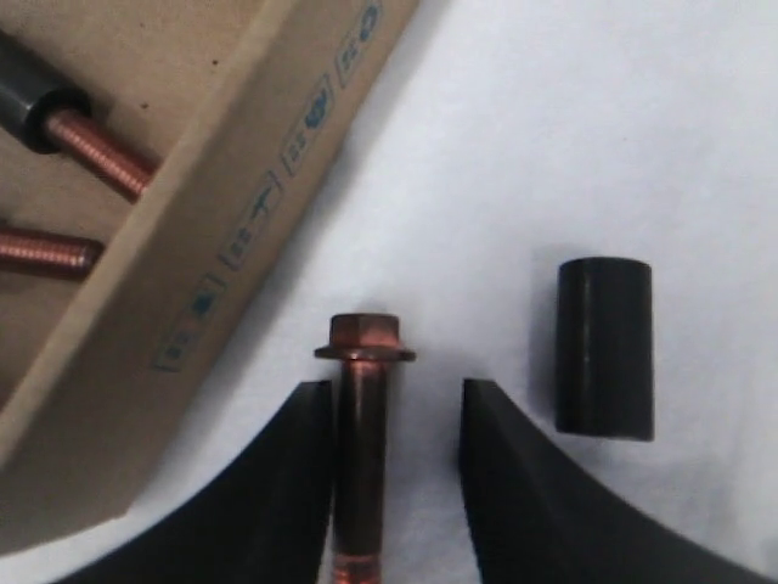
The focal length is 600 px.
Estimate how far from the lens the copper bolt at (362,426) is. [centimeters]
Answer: 11.4cm
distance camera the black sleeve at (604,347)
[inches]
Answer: 4.6in
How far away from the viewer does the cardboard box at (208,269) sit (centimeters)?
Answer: 10.8cm
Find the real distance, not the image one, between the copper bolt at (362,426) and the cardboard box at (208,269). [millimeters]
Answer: 41mm
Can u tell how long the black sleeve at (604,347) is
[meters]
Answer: 0.034m
